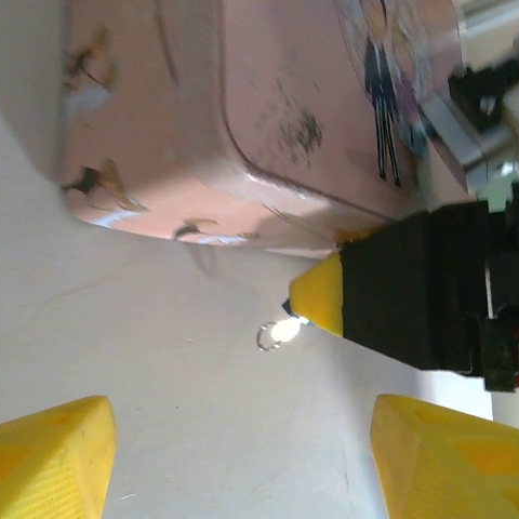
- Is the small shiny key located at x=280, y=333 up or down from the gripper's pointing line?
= down
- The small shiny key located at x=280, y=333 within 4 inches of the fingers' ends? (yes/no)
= no
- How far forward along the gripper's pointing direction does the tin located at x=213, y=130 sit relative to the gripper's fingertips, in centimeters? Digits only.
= 4.5
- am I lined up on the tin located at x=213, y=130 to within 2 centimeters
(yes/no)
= no
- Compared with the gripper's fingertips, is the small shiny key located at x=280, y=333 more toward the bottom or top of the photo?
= top
